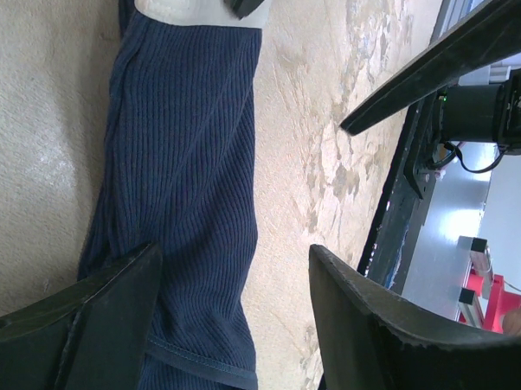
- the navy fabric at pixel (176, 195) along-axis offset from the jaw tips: 13 mm
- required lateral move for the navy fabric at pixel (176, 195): Left
